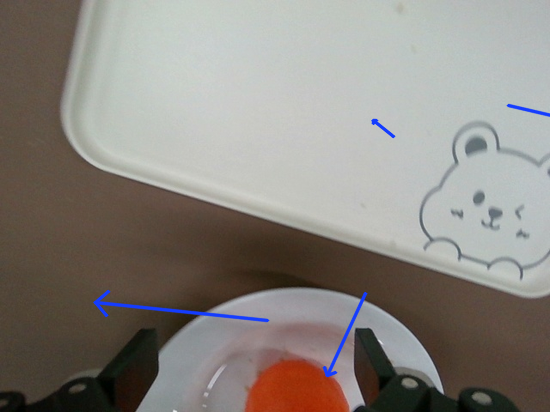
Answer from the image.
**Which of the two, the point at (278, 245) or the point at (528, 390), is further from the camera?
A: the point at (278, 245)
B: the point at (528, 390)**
B

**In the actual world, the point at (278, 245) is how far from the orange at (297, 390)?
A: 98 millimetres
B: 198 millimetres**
A

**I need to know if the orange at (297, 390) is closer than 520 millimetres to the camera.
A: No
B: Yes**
B

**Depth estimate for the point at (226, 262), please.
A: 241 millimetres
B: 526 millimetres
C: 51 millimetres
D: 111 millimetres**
A

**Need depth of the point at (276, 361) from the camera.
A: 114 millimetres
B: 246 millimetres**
B

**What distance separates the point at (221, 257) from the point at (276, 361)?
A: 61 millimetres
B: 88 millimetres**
B

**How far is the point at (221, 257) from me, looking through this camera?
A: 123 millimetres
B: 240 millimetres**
B

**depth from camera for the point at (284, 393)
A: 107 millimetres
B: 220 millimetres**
B

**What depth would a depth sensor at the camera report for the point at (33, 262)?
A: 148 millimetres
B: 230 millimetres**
B

